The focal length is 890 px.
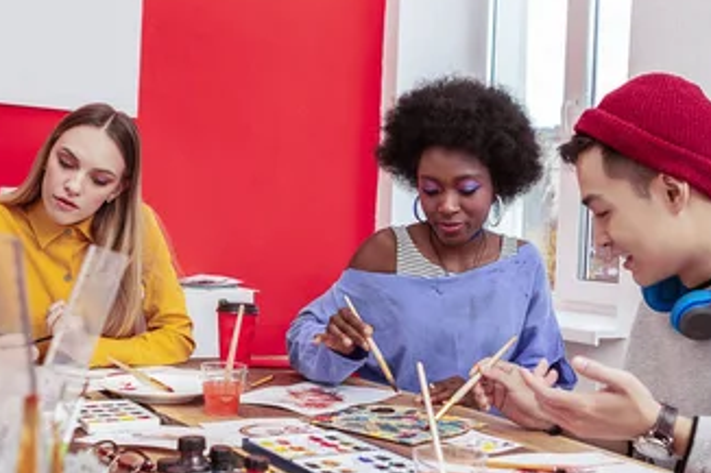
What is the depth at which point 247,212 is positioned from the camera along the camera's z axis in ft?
11.4

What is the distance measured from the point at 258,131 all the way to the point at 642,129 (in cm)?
233

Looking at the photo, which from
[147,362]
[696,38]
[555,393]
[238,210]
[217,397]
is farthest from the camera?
[238,210]

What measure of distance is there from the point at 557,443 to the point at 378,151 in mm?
1434

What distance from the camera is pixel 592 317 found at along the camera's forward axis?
10.6 ft

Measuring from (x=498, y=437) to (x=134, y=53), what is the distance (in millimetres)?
2255

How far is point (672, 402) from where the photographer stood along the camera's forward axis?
1515 mm

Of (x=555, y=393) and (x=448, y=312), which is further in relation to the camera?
(x=448, y=312)

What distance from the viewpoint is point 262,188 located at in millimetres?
3528

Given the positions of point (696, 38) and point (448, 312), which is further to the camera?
point (696, 38)

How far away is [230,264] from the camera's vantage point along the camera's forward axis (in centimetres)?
344

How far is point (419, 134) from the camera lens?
2.55 m

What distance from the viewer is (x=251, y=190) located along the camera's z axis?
3.50m

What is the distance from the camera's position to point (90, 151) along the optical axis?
2267mm

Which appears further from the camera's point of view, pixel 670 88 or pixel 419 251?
pixel 419 251

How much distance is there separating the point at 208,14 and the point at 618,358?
6.42 ft

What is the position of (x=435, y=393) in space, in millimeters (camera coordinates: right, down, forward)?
(155, 308, 1743)

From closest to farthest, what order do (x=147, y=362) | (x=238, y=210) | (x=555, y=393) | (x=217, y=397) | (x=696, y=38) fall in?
(x=555, y=393)
(x=217, y=397)
(x=147, y=362)
(x=696, y=38)
(x=238, y=210)

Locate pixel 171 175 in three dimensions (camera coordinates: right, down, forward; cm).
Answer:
(-69, -23, 332)

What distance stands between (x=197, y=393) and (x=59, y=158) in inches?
36.6

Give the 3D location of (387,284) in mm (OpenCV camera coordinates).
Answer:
(78, 121, 2235)

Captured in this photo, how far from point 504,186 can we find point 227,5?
1.48 meters

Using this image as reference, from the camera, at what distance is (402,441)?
1.36 meters
